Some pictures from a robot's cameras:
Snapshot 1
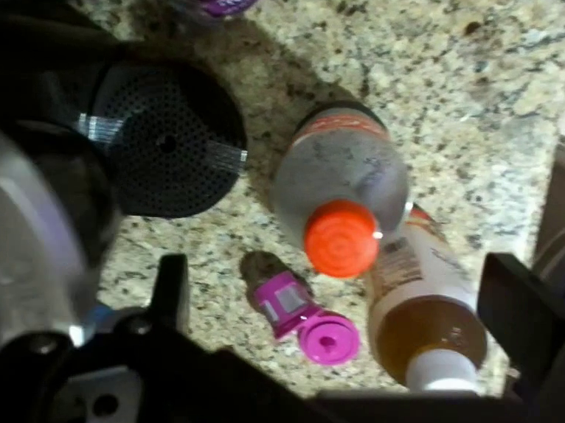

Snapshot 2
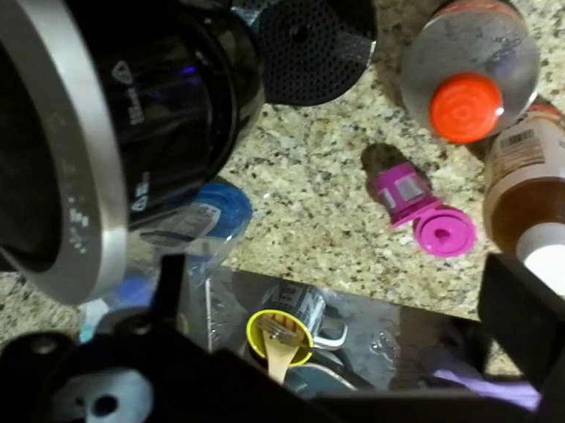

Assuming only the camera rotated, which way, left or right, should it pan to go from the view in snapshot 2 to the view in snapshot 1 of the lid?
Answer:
right
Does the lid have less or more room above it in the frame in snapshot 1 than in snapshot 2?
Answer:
more
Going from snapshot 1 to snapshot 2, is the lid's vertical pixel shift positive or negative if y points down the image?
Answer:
negative
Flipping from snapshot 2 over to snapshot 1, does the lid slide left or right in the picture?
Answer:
left
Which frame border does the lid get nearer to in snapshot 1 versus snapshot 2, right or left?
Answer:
left
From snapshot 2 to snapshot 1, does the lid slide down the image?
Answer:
yes
